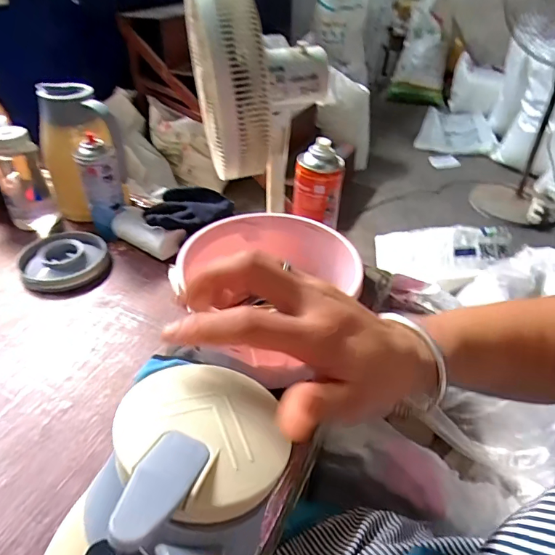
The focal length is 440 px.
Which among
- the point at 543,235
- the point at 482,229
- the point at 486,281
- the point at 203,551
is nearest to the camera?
the point at 203,551

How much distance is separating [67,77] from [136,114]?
15.61 inches

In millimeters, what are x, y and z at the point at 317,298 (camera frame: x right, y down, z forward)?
(23, 12, 256)

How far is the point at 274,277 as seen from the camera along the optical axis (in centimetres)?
25.1

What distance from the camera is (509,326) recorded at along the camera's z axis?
33.0 cm

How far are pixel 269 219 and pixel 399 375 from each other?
0.396 metres

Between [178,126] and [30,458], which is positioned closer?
[30,458]

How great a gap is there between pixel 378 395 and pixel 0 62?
2.283 m

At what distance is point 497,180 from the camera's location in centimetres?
235.3

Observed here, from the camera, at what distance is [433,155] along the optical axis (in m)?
2.694

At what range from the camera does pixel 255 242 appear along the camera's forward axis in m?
0.645

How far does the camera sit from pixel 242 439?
0.214 m

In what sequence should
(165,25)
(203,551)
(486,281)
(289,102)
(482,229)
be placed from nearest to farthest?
(203,551) → (289,102) → (486,281) → (482,229) → (165,25)

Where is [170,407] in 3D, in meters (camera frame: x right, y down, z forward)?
(-0.053, 0.065, 0.221)

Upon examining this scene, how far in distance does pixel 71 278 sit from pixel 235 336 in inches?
22.62

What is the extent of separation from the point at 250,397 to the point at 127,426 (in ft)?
0.218

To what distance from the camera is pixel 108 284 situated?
0.710m

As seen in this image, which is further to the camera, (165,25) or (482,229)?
(165,25)

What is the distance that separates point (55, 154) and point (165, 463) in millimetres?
777

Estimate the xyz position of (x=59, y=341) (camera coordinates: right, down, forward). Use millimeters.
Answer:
(-304, 90, 619)

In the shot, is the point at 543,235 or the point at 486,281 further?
the point at 543,235

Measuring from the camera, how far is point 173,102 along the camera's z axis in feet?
6.818

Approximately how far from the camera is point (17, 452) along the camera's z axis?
0.487 meters
